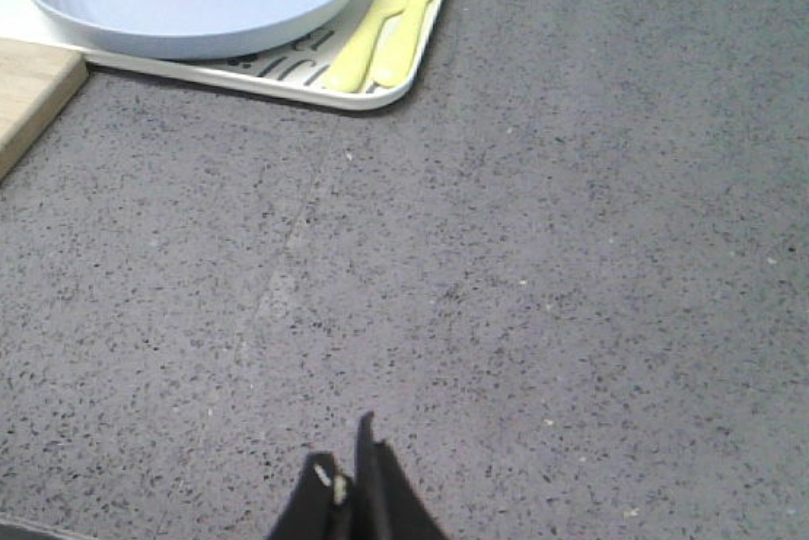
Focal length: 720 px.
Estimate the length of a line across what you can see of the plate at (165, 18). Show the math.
Real size ≈ 16.3 cm
Edges: (51, 17), (333, 17)
Size in the image = 333 − 51 = 282 px
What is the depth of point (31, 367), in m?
0.30
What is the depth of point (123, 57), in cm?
41.9
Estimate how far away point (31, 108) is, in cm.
38.9
